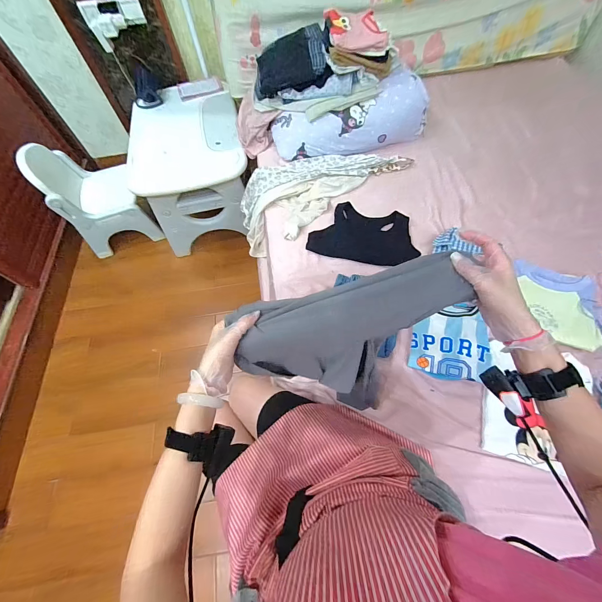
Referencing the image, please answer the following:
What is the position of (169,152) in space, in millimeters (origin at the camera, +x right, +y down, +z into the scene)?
(-540, -611, 1178)

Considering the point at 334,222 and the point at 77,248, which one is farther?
the point at 77,248

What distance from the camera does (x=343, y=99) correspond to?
38.78 inches

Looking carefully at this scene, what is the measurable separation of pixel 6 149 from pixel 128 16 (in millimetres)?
788

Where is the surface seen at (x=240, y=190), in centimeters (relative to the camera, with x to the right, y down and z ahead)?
(-26.3, -48.0, 123.7)

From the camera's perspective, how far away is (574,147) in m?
1.061

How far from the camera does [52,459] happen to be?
3.647 ft

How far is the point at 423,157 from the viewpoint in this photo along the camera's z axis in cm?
105.8

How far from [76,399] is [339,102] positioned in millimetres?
1565

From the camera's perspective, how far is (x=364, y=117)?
1.003 metres

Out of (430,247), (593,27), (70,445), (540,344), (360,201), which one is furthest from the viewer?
(593,27)

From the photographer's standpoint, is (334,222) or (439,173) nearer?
(334,222)

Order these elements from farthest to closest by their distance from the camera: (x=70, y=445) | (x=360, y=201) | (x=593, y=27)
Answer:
(x=593, y=27) > (x=70, y=445) > (x=360, y=201)

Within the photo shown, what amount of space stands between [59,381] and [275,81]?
4.874ft

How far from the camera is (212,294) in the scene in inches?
56.25

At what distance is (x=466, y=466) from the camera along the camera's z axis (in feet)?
1.990

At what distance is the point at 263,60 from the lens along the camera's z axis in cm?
102.1

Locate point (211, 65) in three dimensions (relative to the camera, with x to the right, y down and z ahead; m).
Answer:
(-0.454, -1.194, 1.446)

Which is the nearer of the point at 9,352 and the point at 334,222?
the point at 334,222

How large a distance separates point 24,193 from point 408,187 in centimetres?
168.2

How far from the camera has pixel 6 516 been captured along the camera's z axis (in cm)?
101.8

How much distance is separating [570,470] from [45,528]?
5.154 feet

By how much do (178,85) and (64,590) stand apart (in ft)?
7.044
